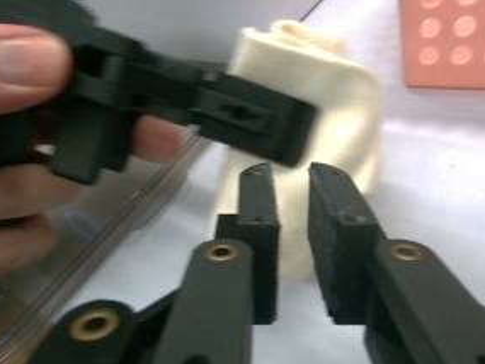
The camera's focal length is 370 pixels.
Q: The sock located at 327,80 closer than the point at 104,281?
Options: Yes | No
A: Yes
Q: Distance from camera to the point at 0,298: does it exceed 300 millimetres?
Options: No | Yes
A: No
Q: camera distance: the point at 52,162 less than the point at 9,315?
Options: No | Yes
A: Yes
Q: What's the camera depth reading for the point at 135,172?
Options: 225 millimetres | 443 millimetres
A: 225 millimetres
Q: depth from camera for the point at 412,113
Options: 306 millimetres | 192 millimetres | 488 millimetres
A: 192 millimetres
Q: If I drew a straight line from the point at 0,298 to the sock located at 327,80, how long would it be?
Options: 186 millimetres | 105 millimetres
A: 186 millimetres
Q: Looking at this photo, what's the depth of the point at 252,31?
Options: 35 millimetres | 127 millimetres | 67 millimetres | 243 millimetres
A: 127 millimetres
